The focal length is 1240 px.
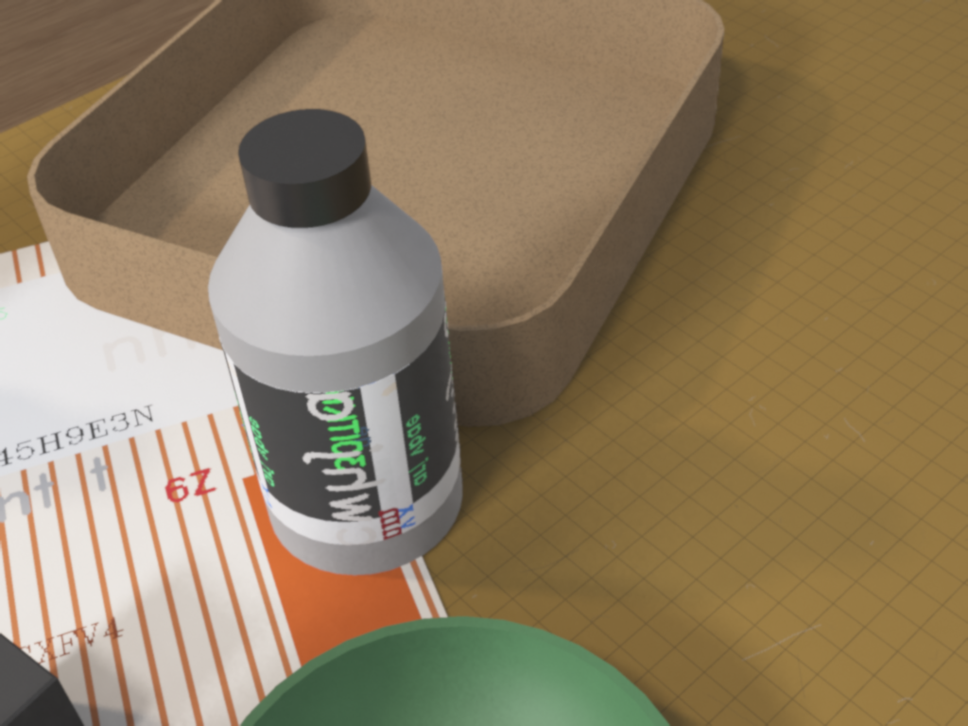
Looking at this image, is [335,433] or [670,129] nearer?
[335,433]

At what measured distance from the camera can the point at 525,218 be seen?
1.548 ft

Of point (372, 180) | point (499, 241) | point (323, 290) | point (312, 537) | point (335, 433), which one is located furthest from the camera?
point (372, 180)

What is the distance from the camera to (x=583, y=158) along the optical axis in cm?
49.7

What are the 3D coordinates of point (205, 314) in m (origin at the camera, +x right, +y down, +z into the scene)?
(-0.095, -0.017, 0.422)

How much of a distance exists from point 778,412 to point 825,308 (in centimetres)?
5.4

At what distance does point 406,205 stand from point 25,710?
250 mm

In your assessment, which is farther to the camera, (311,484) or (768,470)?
(768,470)

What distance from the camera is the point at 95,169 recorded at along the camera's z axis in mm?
475

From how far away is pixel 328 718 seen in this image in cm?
31.4

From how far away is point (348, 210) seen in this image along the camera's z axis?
0.29 meters

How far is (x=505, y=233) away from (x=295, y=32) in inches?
7.06

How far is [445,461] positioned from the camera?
0.35 m

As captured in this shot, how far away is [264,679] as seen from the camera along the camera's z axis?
1.119 feet

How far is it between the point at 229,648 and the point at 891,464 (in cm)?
20.8

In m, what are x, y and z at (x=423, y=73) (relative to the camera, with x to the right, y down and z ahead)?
(-0.026, -0.128, 0.546)

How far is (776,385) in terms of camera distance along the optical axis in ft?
1.35

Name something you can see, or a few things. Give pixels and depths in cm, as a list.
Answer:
- tray (444, 142): 50.9 cm
